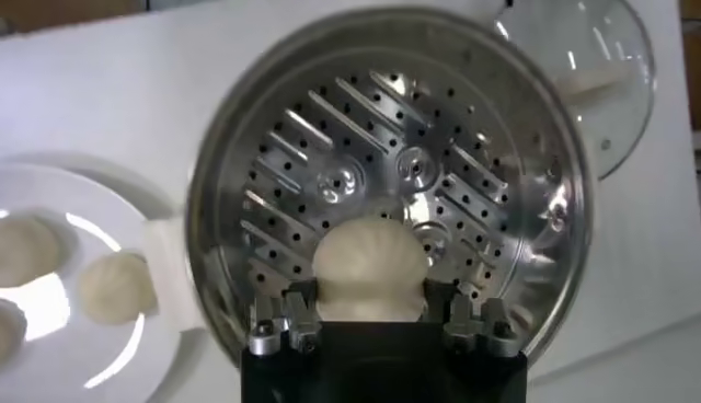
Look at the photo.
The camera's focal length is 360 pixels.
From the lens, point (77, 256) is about 0.375m away.
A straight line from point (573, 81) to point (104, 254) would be 0.566m long.
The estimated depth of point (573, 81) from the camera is 0.426m.
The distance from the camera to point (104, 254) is 0.376m.
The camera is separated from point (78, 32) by 0.356m.
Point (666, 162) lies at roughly 0.526m from the camera.
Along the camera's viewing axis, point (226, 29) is 0.383m out.
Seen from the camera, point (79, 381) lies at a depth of 0.382m.
